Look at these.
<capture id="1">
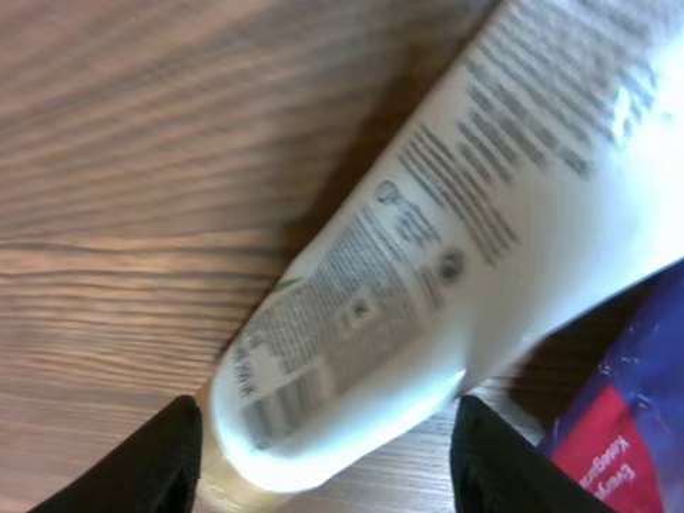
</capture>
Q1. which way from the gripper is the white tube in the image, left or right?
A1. right

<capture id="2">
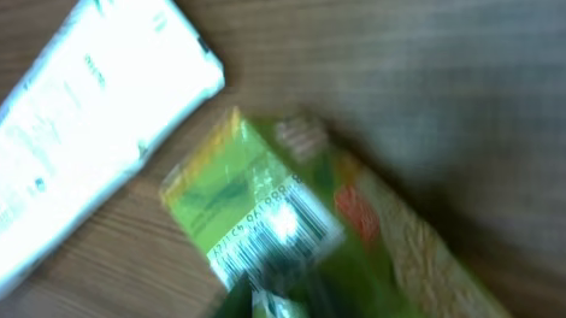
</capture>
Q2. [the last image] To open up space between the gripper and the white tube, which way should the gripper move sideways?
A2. right

